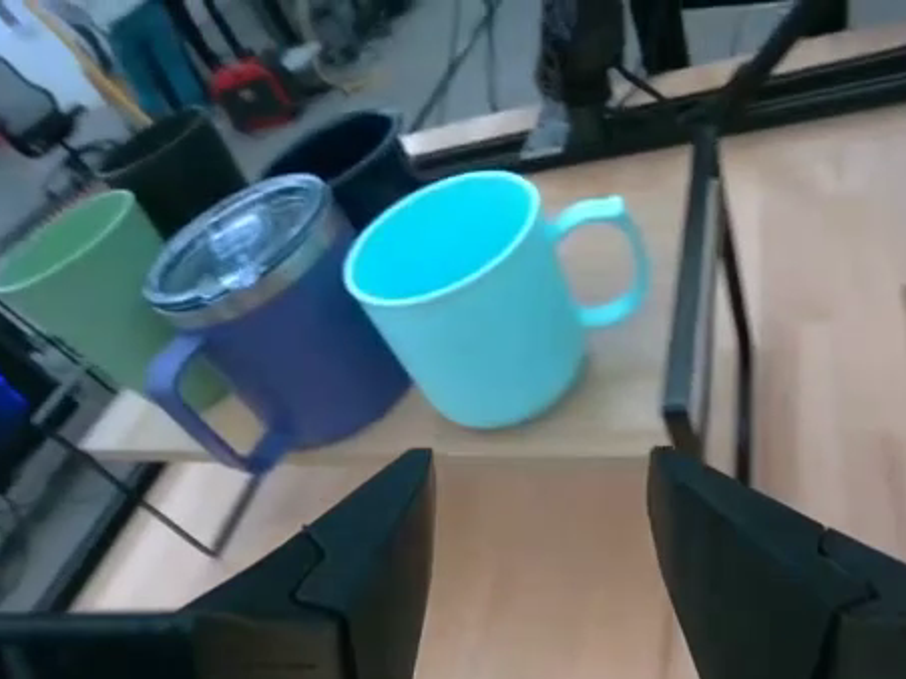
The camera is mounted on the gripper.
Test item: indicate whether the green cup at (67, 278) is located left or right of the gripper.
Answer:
Left.
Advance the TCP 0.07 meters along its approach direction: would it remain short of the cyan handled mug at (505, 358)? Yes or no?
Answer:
Yes.
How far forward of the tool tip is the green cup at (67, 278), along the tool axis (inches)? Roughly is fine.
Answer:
Approximately 9 inches.
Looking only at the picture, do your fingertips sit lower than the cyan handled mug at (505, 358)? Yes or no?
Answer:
Yes.
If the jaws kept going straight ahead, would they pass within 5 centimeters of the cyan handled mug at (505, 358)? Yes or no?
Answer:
Yes.
